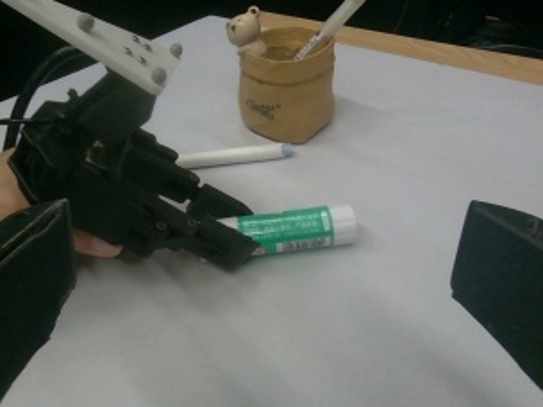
[request] What does the tan cup @ (284, 84) measure across?
A: 7.5 cm B: 4.4 cm
[reply] A
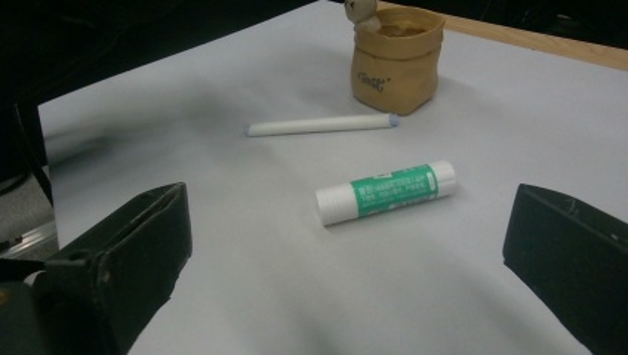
[request] What does the glue stick @ (368, 195) measure across?
A: 5.0 cm B: 10.3 cm C: 2.4 cm D: 1.2 cm
[reply] C
